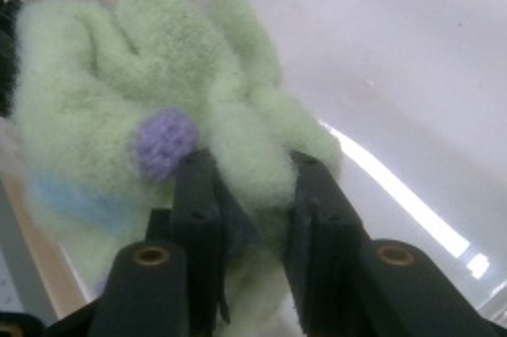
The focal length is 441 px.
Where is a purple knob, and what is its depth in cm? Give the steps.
Pixel: (164, 142)
Edge pixels: (139, 169), (184, 115)
Apparent size = sqrt((184 - 139)^2 + (169 - 115)^2) = 70 px
True size: about 1.6 cm
Distance = focal length * true size / apparent size = 441 * 1.6 / 70 = 10.1 cm
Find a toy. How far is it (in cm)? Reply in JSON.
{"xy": [122, 85], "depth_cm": 10.8}
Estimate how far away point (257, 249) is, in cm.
9.3
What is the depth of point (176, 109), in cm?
10.2
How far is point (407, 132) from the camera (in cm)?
18.8
